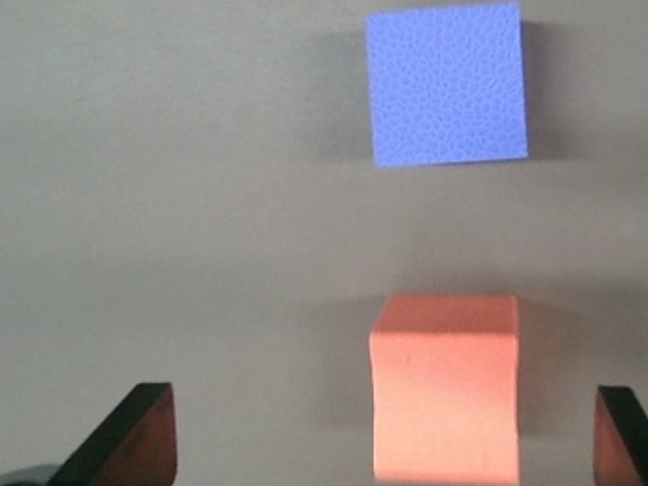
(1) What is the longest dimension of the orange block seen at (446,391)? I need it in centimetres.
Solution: I'd put the orange block seen at (446,391) at 8.3 centimetres.
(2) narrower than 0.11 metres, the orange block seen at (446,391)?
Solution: Yes
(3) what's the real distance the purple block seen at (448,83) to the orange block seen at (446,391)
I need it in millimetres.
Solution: Around 124 millimetres.
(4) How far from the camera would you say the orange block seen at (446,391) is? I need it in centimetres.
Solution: Depth: 29.0 centimetres.
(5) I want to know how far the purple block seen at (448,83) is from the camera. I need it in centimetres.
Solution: The depth is 27.5 centimetres.
